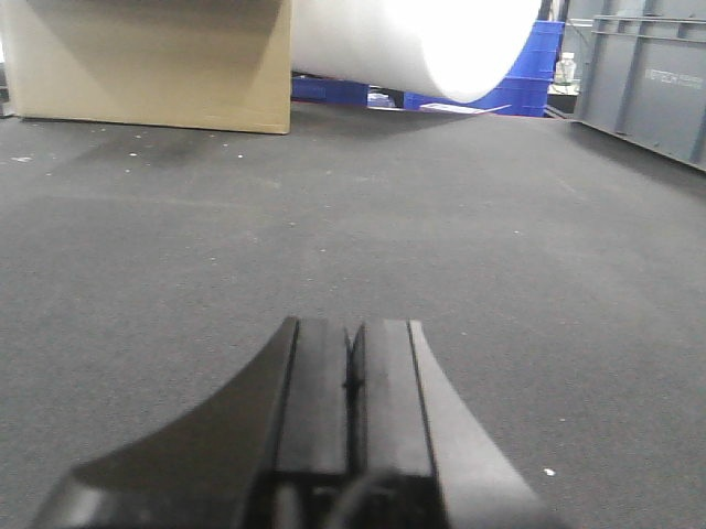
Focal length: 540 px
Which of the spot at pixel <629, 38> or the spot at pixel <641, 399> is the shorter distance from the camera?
the spot at pixel <641, 399>
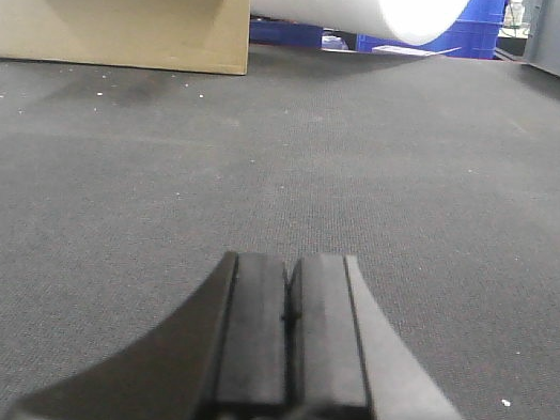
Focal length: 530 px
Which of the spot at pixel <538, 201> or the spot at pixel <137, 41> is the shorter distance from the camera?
the spot at pixel <538, 201>
